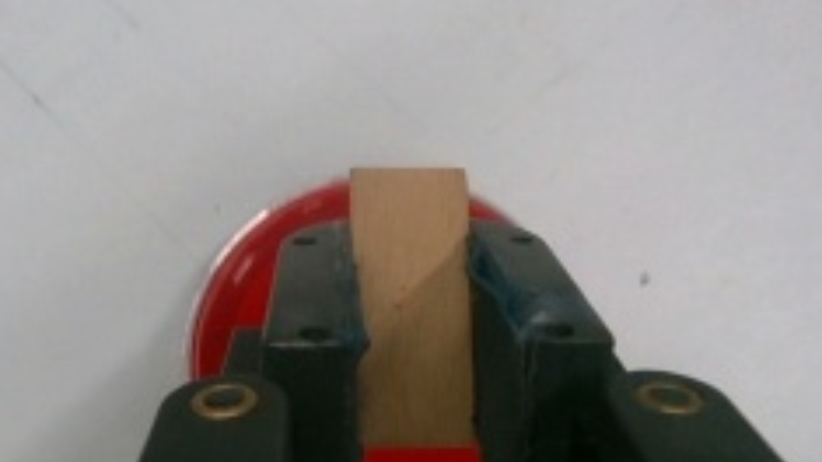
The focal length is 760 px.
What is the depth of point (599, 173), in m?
0.176
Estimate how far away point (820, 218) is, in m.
0.173
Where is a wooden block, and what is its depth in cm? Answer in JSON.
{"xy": [411, 204], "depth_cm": 10.4}
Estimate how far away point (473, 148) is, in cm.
17.7
